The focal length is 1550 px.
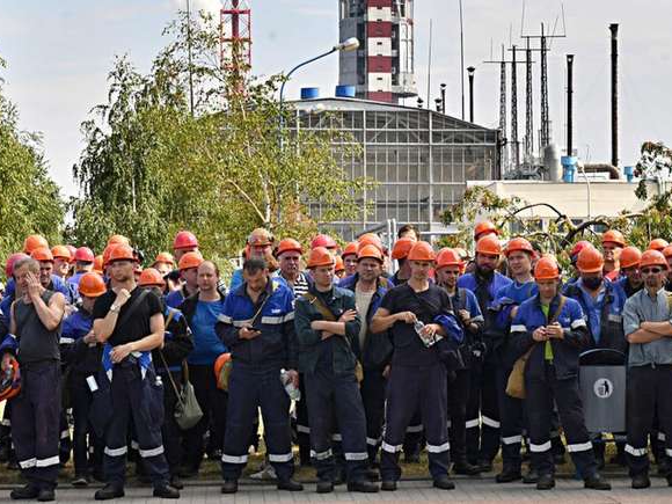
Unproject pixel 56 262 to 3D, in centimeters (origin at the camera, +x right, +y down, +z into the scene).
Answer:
(-285, 11, 1581)

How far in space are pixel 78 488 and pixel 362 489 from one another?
2.44 metres

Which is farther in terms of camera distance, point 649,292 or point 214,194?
point 214,194

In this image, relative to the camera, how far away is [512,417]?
44.1 feet

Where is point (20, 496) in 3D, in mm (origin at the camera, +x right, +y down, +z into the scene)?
(-2566, 1987, 12600)

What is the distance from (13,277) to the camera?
531 inches

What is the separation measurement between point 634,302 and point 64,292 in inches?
207

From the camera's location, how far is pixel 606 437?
15097mm

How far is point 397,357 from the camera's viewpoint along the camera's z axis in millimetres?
12978

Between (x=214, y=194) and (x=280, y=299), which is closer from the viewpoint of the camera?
(x=280, y=299)

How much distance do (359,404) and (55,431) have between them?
2523 millimetres

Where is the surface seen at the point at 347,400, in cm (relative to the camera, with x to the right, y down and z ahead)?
(9, 125, 1298)

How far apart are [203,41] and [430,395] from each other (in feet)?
80.1

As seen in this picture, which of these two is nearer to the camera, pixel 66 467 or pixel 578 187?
pixel 66 467

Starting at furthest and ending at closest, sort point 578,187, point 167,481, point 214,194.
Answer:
point 578,187, point 214,194, point 167,481

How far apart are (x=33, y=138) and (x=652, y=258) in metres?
37.0

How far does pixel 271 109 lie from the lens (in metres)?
35.1

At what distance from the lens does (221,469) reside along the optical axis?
13375 mm

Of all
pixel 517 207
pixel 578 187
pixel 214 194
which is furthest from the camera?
pixel 578 187

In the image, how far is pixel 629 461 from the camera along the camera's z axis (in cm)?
1295

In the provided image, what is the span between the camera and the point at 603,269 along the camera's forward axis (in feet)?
49.1

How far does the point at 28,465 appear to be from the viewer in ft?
41.3

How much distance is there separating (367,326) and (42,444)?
291 centimetres
